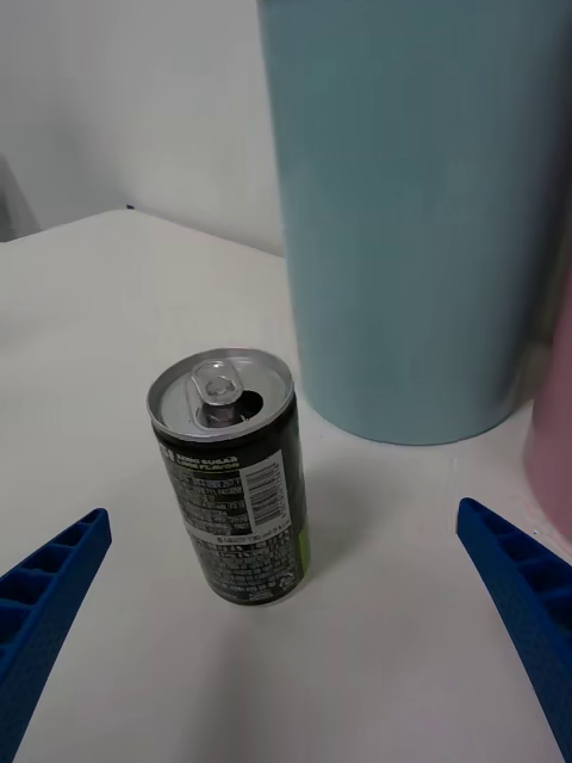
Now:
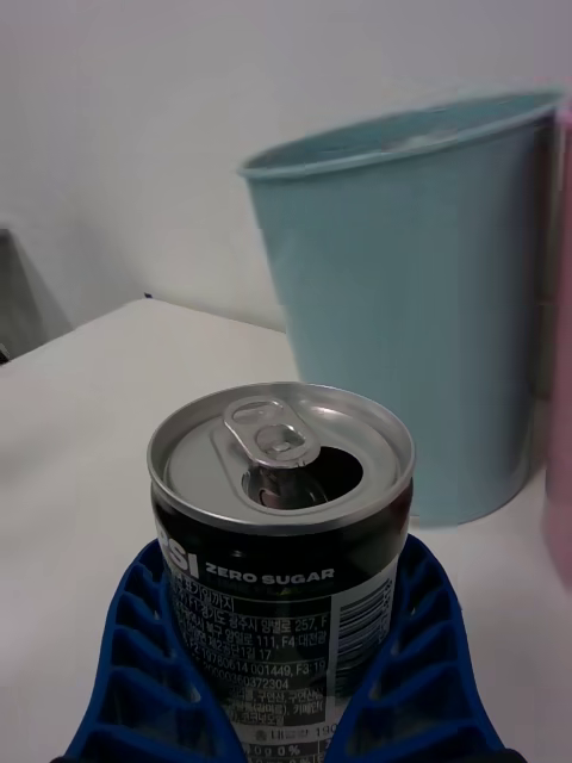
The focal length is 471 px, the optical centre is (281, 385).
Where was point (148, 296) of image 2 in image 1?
[130, 207]
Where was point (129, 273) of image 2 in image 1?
[113, 182]
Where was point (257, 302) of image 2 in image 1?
[248, 219]
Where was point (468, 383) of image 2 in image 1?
[477, 274]
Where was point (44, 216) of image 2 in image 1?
[26, 110]
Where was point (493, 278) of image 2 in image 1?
[529, 142]
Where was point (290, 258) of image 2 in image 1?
[298, 96]
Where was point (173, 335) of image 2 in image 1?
[153, 246]
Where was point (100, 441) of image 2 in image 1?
[61, 336]
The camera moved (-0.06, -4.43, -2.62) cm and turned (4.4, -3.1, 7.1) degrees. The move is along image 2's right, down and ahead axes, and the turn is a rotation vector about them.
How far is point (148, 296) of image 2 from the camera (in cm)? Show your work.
Same point in image 1: (130, 207)
Lens distortion: small
Without the rotation = (130, 207) rotated by (-4.4, 3.1, -7.1) degrees = (143, 267)
Parallax in y = 267 - 296 = -29 px
Pixels from centre = 267 - 385 = -118 px
Depth = (focal length * move down - pixels from centre * move ahead) / parallax = (471 * (-4.43) - (-118) * (-2.62)) / (-29) = (-2086.53 - 309.16) / (-29) = -2395.69 / (-29) = 82.6 cm
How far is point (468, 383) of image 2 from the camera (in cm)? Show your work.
Same point in image 1: (477, 274)
Lens distortion: small
Without the rotation = (477, 274) rotated by (-4.4, 3.1, -7.1) degrees = (491, 284)
Parallax in y = 284 - 383 = -99 px
Pixels from centre = 284 - 385 = -101 px
Depth = (focal length * move down - pixels from centre * move ahead) / parallax = (471 * (-4.43) - (-101) * (-2.62)) / (-99) = (-2086.53 - 264.62) / (-99) = -2351.15 / (-99) = 23.7 cm
